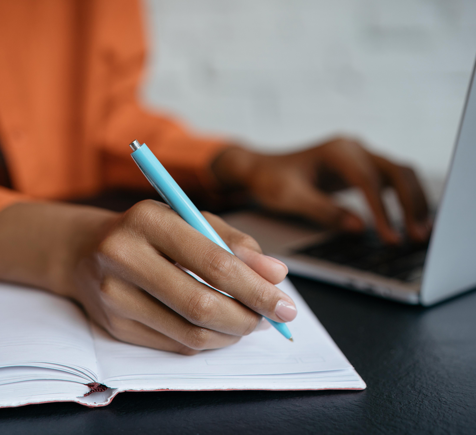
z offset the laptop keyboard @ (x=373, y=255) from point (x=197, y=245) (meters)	0.14
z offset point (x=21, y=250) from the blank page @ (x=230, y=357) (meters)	0.06
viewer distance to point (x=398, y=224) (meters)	0.54
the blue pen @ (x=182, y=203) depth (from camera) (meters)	0.33
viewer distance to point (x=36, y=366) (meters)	0.32
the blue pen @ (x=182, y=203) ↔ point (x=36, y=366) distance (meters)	0.11
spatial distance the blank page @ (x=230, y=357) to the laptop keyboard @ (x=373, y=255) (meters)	0.17
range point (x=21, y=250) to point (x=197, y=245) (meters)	0.14
